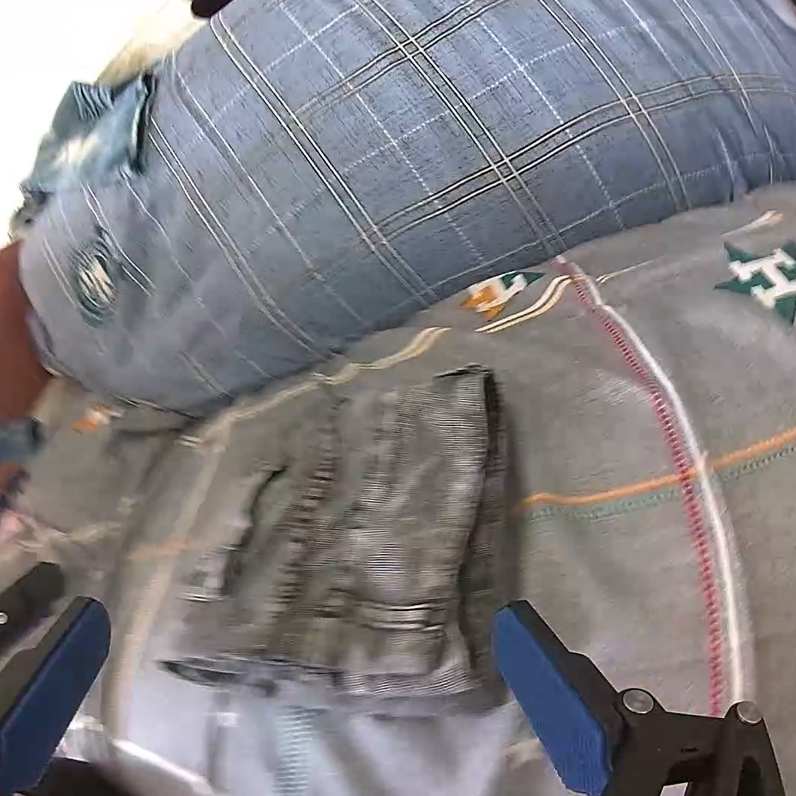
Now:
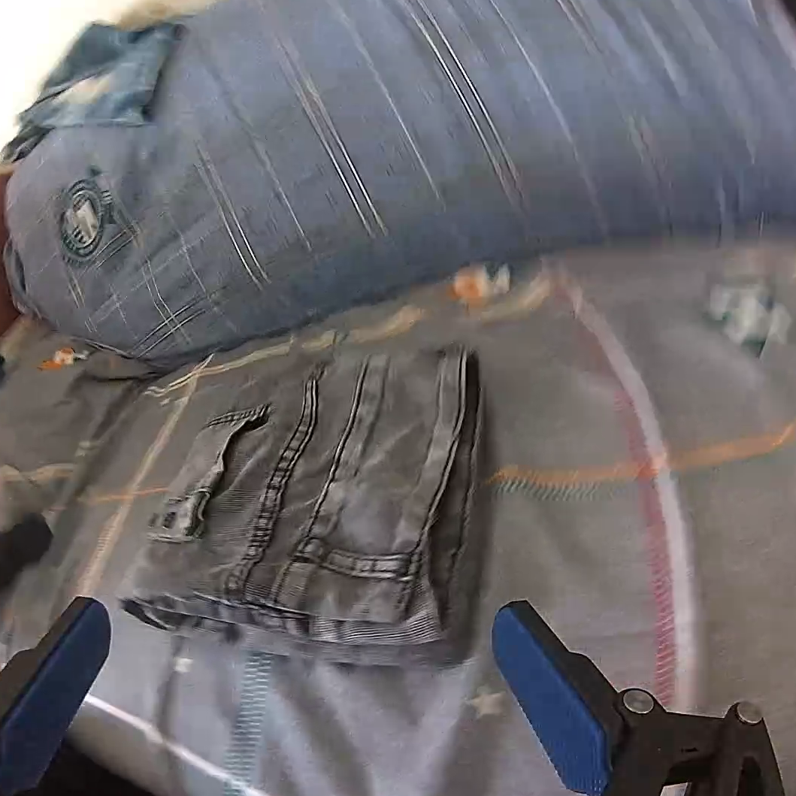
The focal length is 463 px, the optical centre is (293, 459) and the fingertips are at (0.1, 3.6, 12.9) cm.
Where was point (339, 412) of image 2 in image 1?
[359, 453]
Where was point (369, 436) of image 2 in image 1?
[390, 476]
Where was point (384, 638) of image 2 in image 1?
[416, 690]
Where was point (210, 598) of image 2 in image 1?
[241, 659]
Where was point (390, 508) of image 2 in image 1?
[414, 553]
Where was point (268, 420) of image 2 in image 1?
[290, 468]
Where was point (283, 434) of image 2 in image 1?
[304, 482]
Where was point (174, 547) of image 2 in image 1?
[207, 608]
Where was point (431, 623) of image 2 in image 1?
[461, 673]
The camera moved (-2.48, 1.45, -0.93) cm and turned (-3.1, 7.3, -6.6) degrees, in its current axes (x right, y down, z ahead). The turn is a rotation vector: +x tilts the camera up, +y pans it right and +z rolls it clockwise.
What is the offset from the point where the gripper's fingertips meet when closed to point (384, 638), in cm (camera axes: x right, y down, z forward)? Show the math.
Same point in image 1: (416, 690)
Lens distortion: too large to triangulate
Depth: about 21.8 cm
Right of the camera: about 4.6 cm
Down from the camera: about 9.0 cm
Offset = (right, down, depth) - fingertips = (4.6, 9.0, 21.8) - (0.1, 3.6, 12.9) = (4.5, 5.4, 8.9) cm
Between the fingers? no
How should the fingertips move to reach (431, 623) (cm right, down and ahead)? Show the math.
Same point in image 1: (461, 673)
Lens distortion: too large to triangulate
Depth: about 21.4 cm
Right of the camera: about 6.9 cm
Down from the camera: about 8.2 cm
Offset = (right, down, depth) - fingertips = (6.9, 8.2, 21.4) - (0.1, 3.6, 12.9) = (6.8, 4.6, 8.5) cm
Between the fingers? no
